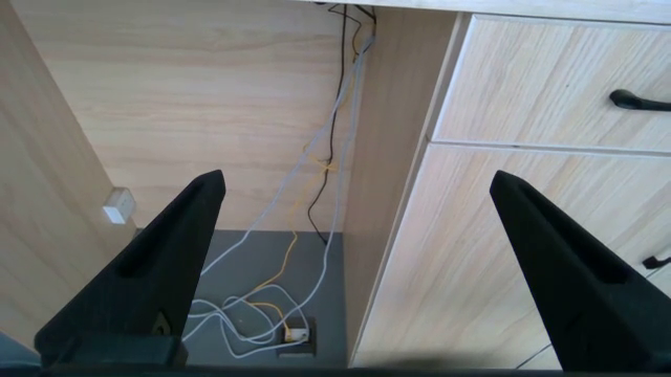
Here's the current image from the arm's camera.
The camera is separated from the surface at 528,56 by 265 millimeters.
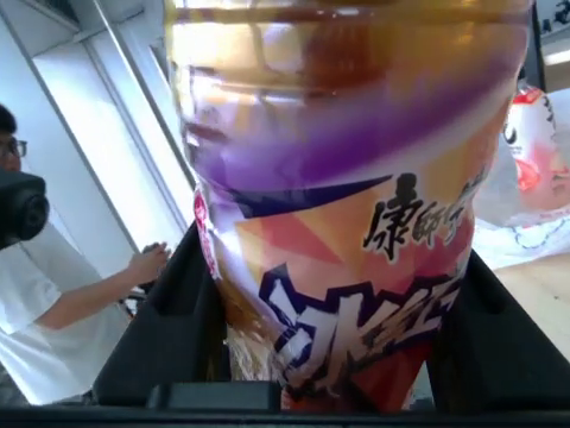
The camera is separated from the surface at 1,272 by 968 millimeters.
